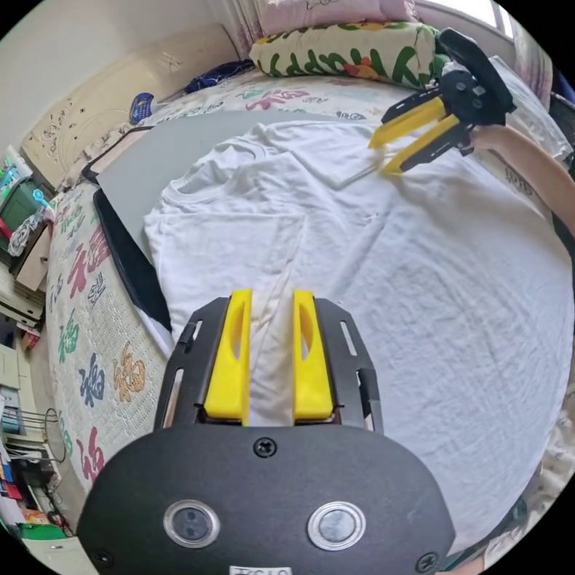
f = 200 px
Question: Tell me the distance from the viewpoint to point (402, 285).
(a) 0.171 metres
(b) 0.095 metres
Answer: (a) 0.171 metres

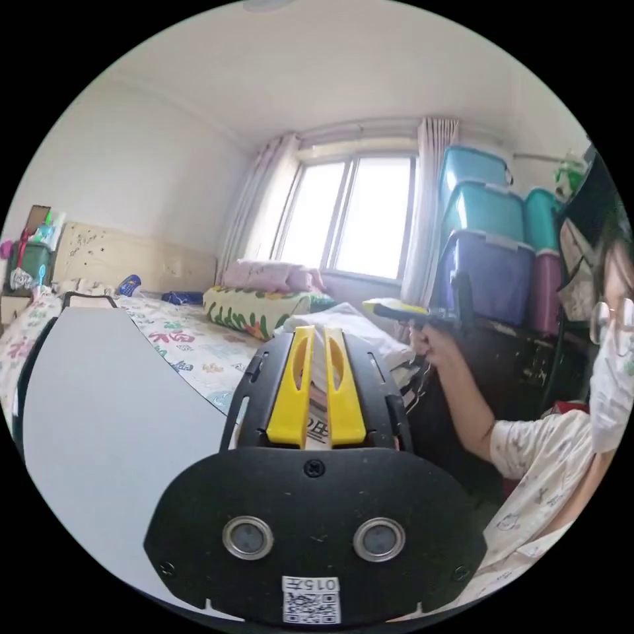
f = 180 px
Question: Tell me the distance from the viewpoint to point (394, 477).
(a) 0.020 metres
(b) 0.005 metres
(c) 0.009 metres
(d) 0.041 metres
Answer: (d) 0.041 metres

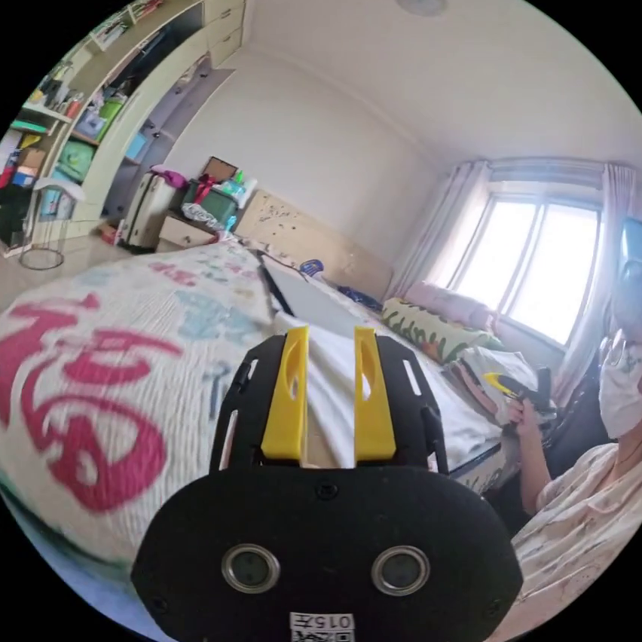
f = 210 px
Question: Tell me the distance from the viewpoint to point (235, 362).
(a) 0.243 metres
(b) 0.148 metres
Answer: (a) 0.243 metres

